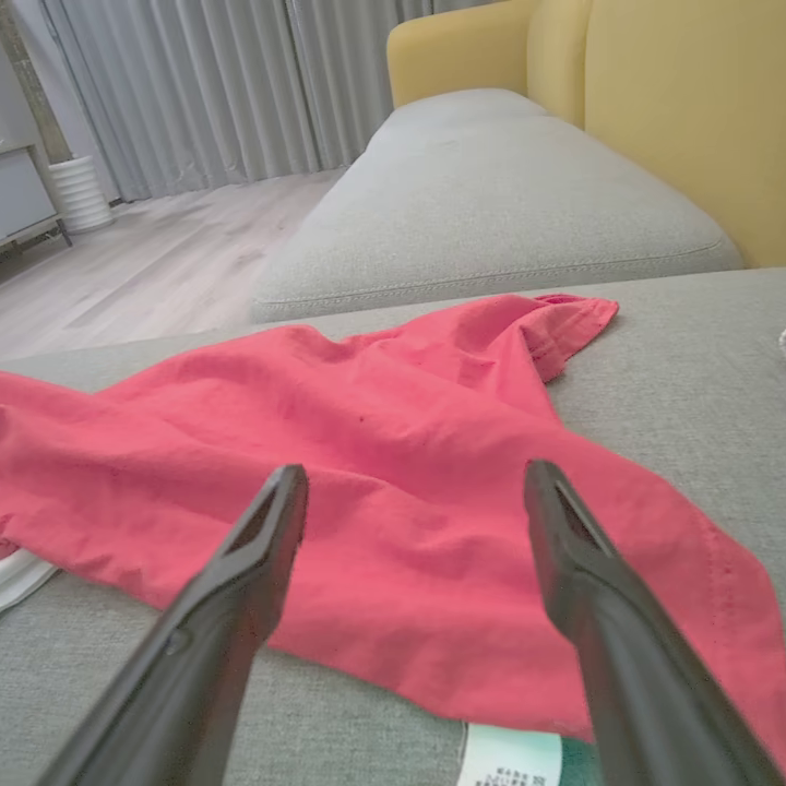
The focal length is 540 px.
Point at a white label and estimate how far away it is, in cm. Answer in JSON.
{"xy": [511, 757], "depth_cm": 14.3}
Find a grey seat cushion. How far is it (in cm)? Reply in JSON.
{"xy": [487, 203], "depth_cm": 66.2}
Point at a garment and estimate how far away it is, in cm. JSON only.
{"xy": [123, 471], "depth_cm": 21.3}
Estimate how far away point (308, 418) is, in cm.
23.9
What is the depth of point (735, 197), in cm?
59.7
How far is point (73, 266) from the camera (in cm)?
235.6
